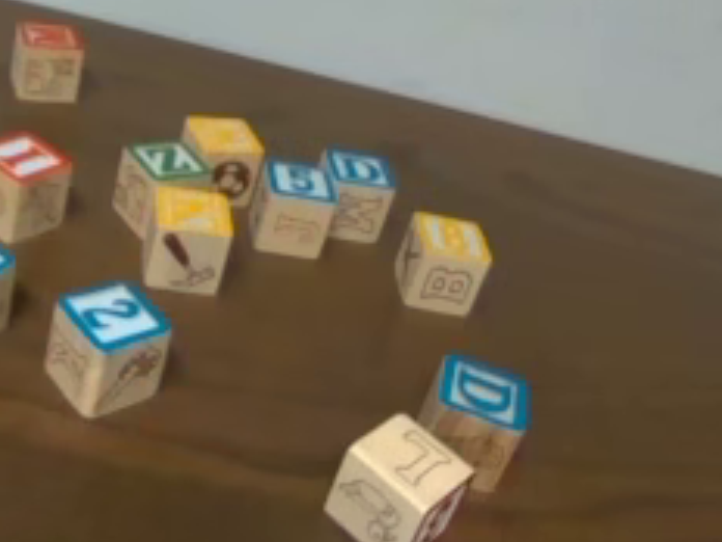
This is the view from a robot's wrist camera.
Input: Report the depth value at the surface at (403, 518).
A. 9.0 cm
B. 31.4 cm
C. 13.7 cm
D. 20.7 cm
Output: B. 31.4 cm
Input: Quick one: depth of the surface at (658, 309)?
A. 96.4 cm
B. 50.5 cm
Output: B. 50.5 cm
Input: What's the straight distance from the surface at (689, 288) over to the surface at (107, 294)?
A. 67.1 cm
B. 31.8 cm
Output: B. 31.8 cm
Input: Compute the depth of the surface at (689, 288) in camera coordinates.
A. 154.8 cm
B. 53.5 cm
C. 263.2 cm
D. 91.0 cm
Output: B. 53.5 cm
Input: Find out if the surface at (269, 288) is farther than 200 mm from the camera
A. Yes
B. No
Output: A. Yes
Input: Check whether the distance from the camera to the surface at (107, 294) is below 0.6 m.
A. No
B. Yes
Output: B. Yes
